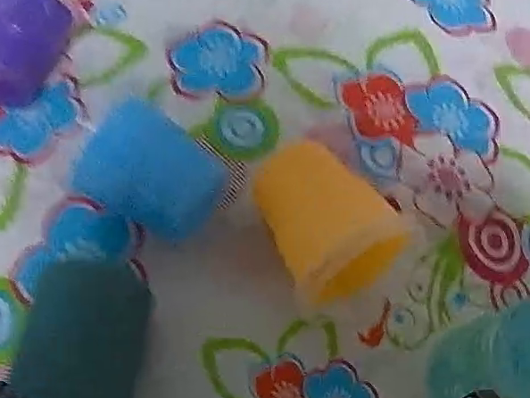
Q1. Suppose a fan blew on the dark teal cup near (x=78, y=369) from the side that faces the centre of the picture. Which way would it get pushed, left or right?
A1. left

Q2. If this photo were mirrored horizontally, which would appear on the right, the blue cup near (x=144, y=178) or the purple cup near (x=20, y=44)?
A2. the purple cup

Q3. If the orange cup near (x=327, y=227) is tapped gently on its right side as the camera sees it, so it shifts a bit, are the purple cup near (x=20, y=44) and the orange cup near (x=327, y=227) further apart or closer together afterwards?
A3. closer together

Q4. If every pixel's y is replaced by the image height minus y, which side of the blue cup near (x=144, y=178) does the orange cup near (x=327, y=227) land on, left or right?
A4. right

